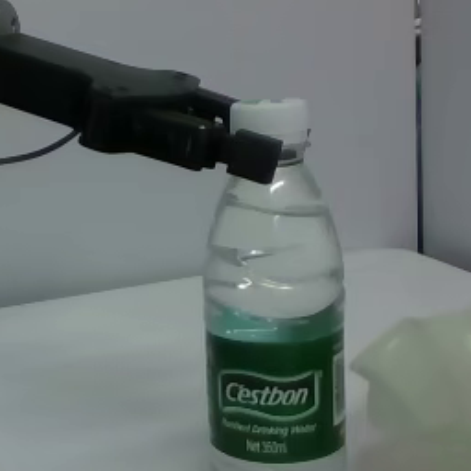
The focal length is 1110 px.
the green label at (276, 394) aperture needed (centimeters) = 5.5
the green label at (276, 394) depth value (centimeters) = 45.7
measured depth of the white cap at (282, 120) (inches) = 17.3
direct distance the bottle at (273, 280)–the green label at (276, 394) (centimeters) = 4.7
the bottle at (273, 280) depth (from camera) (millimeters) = 450
